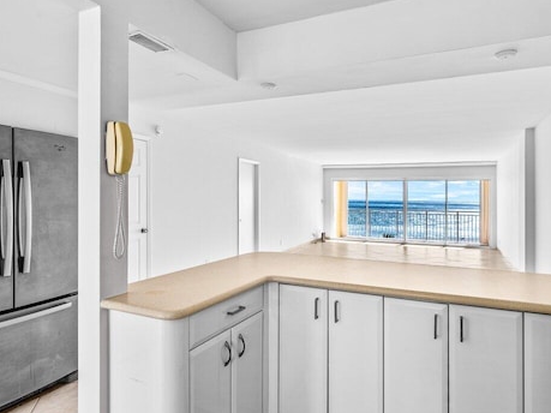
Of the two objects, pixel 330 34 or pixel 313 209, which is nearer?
pixel 330 34

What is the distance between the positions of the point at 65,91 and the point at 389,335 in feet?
10.2

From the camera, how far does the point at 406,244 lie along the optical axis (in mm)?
10803

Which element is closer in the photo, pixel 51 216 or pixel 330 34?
pixel 330 34

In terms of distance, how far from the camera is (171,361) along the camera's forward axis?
151cm

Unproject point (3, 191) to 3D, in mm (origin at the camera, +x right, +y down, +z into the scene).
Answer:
(-1777, -99, 2553)

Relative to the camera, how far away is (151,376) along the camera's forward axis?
154cm

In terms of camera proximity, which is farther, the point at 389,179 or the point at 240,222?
the point at 389,179

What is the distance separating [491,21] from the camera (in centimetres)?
188

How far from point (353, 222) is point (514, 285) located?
10.2m

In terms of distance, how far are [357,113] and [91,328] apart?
3.70m

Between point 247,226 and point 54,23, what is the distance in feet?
16.5

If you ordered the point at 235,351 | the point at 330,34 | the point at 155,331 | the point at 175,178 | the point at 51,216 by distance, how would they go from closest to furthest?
the point at 155,331
the point at 235,351
the point at 330,34
the point at 51,216
the point at 175,178

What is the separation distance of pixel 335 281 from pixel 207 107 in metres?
2.76

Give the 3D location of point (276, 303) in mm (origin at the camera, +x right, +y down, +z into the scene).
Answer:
(10, 538, 2123)

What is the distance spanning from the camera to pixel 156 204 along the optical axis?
4.33m

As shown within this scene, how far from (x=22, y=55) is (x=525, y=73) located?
361 centimetres

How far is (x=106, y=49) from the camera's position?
1.70m

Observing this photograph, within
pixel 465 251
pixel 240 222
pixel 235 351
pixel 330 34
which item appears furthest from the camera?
pixel 465 251

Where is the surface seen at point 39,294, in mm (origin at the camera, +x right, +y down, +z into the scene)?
(-1686, 630, 2788)

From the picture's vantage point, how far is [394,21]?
211 cm

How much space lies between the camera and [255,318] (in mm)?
2042

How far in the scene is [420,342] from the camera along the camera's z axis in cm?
177
